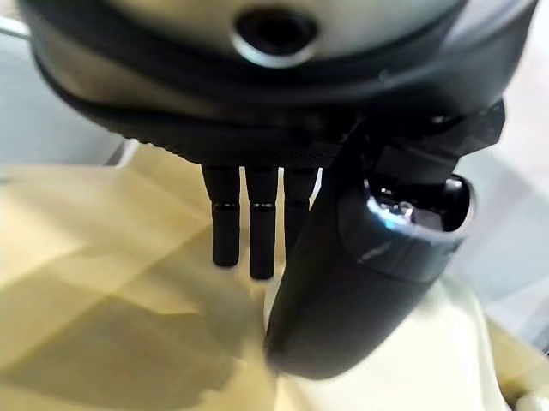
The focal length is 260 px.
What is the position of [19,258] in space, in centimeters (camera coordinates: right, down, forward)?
(-12.0, 1.9, 11.5)

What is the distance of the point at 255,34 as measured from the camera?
43mm

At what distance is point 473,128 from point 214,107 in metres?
0.055

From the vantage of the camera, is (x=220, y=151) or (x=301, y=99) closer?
(x=301, y=99)

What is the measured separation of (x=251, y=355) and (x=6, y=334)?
92 millimetres

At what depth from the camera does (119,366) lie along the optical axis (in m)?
0.095

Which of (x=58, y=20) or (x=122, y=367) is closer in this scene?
(x=58, y=20)

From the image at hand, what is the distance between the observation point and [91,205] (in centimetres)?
16.5

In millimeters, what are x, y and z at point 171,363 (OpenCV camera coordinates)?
(-47, 61, 106)

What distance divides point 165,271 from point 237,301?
4.3 cm

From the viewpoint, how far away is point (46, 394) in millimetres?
79

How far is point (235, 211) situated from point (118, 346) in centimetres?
7.2

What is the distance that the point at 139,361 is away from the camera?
10.0 centimetres

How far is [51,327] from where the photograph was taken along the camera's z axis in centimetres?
9.7

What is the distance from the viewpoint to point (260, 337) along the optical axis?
0.435 ft

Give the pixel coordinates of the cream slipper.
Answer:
[412,359]

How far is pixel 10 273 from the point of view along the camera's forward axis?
0.354 feet

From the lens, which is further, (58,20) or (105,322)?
(105,322)
